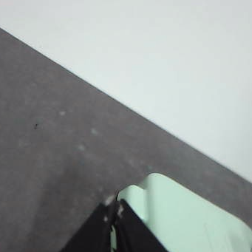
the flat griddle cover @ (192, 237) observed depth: 331 millimeters
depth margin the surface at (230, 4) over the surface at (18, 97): 152 millimeters
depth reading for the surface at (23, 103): 515 millimeters
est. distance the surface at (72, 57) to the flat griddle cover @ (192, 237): 505 millimeters
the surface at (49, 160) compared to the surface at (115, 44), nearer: the surface at (49, 160)
